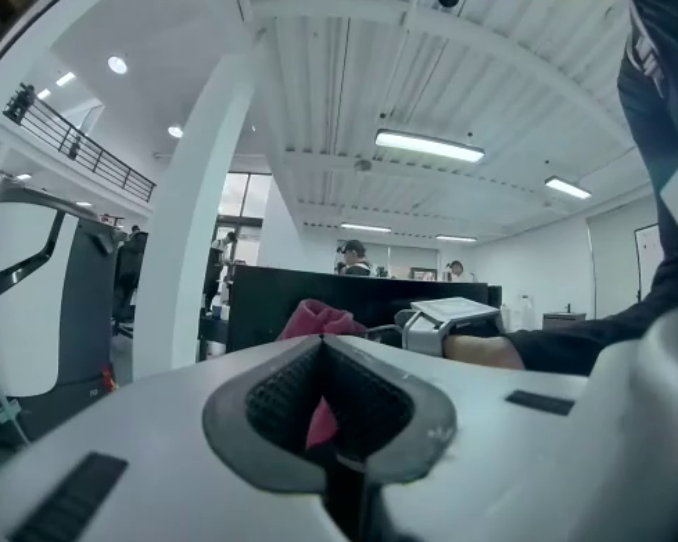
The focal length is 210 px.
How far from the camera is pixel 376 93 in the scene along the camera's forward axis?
5.218ft

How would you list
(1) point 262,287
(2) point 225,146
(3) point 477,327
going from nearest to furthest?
(3) point 477,327 < (1) point 262,287 < (2) point 225,146

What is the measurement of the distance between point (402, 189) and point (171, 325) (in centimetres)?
380.3

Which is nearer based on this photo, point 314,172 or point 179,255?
point 179,255

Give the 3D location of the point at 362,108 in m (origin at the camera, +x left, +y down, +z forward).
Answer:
(-0.288, -1.694, 1.811)

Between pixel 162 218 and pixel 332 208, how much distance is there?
164.27 inches

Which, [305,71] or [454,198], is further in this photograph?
[454,198]

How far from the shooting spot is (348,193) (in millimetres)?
3983

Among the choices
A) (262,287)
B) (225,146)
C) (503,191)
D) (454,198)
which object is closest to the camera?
(262,287)

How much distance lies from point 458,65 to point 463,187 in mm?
2082

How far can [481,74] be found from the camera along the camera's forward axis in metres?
1.163

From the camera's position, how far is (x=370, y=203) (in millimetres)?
4340

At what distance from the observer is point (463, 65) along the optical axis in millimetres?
1128

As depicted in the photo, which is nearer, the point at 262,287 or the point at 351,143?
the point at 262,287

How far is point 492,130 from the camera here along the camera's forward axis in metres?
1.837

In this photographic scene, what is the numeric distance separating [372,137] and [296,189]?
2.096 meters

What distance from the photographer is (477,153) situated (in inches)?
72.06

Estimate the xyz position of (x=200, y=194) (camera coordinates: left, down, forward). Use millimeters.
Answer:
(686, -360, 857)

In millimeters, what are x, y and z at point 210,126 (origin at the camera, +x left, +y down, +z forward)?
(719, -789, 864)

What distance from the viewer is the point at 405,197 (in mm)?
3919

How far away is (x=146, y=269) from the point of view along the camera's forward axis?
31.87 inches

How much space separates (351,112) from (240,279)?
2.391 meters

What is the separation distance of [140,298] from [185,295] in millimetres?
253
